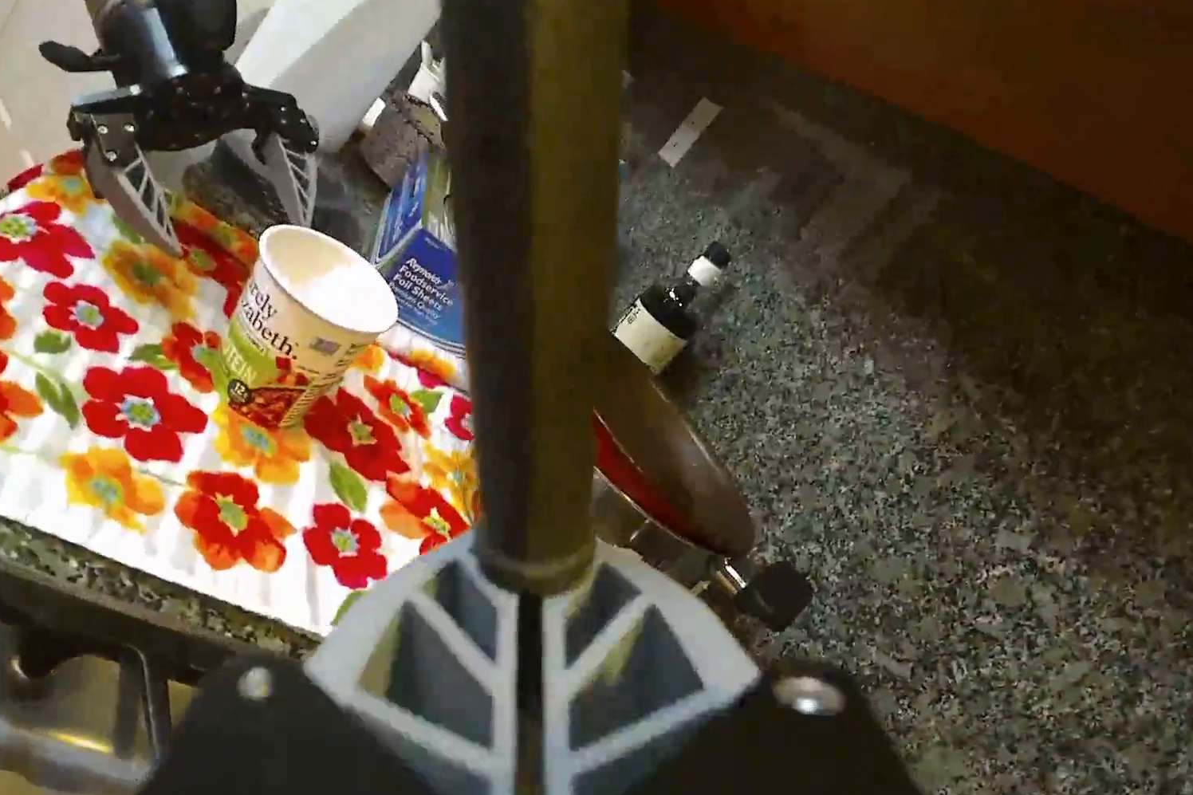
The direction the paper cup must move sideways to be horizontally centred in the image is right.
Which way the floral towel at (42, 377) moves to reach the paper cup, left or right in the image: right.
